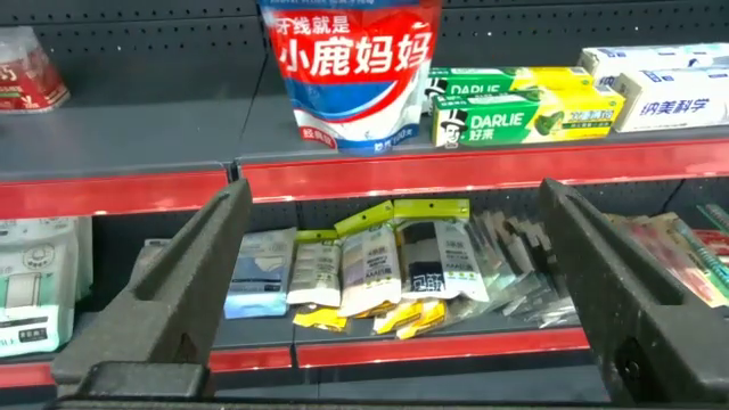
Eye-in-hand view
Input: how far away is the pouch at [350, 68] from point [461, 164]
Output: The distance separating point [461, 164] and the pouch at [350, 68] is roughly 14.9 centimetres.
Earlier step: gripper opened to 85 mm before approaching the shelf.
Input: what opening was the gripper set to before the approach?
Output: 85 mm
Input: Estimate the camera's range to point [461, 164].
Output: The image puts point [461, 164] at a depth of 38.3 centimetres.
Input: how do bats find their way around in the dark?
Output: Most bats use echolocation, making calls and listening for the echoes.
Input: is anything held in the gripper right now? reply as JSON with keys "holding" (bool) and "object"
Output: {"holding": false, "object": null}
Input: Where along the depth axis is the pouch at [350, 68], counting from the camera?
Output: The pouch at [350, 68] sits 31.9 centimetres from the camera.
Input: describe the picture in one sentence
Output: Two dark gripper fingers, open, face store shelves with red front edges that hold boxes and bagged packages.
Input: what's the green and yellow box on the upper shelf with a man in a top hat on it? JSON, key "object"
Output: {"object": "Darlie toothpaste box"}
